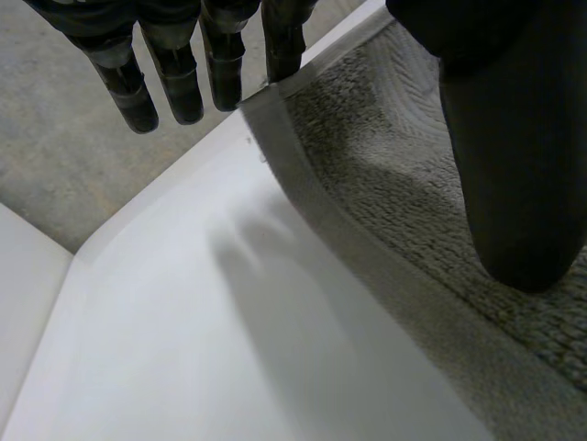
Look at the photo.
Where along the depth axis is the spot at pixel column 199, row 363, counting from the camera? 19.0 cm
How far off is the spot at pixel column 7, row 172 from whoever took this picture? 48.0 cm
Does the spot at pixel column 153, row 420 lie farther from the camera than the spot at pixel column 156, row 319? nope
Where along the depth axis is the spot at pixel column 145, row 384, counting from the camera? 20.5 cm
Depth-wise, the spot at pixel column 34, row 182 or the spot at pixel column 60, row 404: which comes first? the spot at pixel column 60, row 404
Let me check the distance from the spot at pixel column 199, row 363 to the spot at pixel column 153, row 420. 3.4 cm
